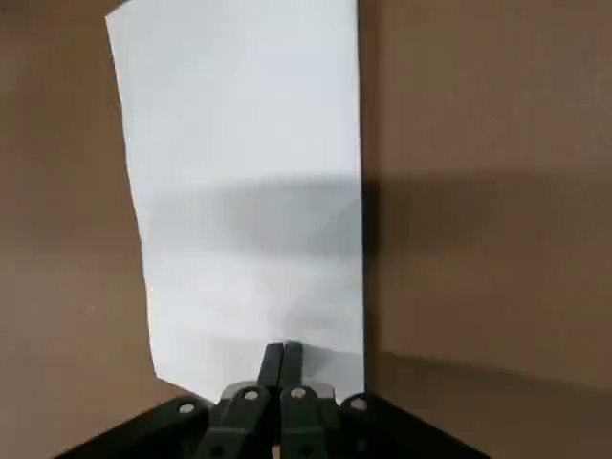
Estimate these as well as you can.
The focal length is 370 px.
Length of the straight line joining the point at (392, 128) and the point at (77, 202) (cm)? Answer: 22.0
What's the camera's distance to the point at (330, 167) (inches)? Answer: 5.8
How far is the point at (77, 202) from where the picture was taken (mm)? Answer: 250
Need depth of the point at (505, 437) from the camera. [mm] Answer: 130
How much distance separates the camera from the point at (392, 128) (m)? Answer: 0.134
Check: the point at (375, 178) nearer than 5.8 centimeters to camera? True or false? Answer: False.
